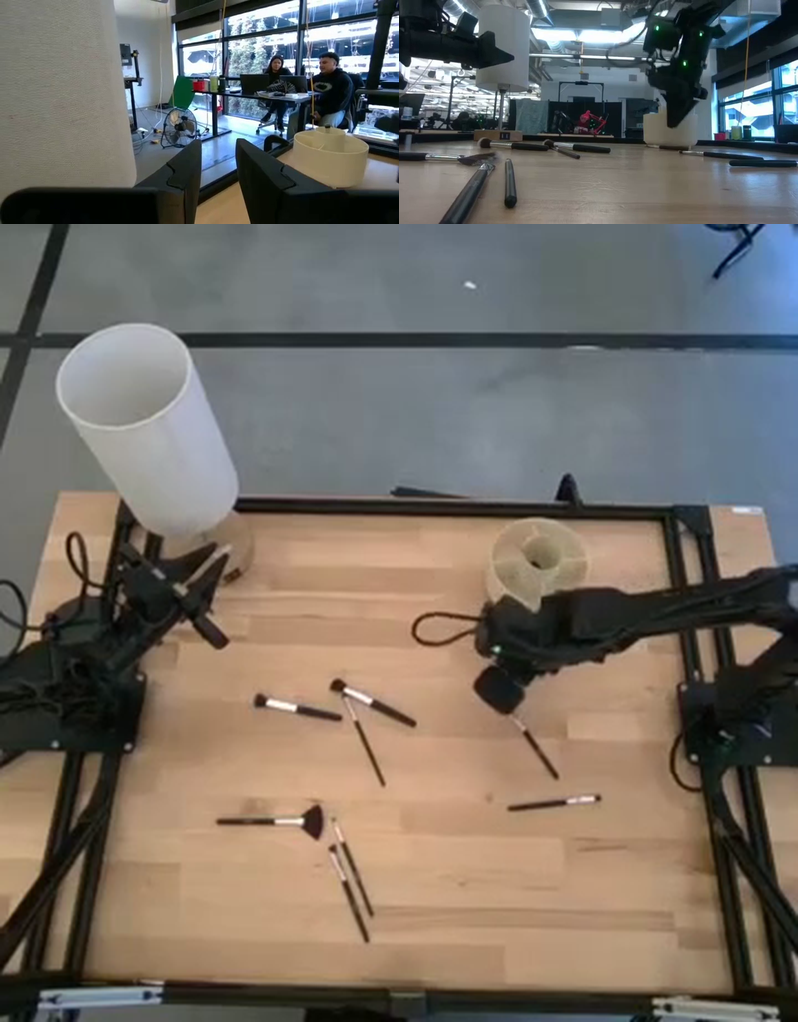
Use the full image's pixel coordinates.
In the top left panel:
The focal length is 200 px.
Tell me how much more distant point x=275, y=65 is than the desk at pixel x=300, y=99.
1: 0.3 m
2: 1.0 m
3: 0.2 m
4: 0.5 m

2

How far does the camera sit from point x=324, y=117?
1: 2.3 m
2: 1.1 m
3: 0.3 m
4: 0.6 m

1

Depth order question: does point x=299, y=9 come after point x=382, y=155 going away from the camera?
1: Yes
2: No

1

